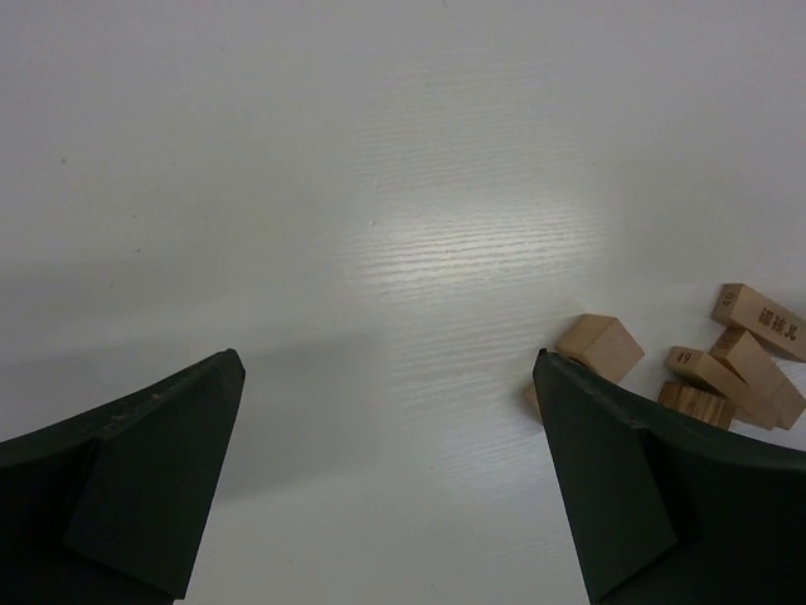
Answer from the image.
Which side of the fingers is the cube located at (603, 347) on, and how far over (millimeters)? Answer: 116 millimeters right, approximately.
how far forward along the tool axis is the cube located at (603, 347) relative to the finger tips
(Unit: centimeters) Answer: Estimated 7.4 centimeters.
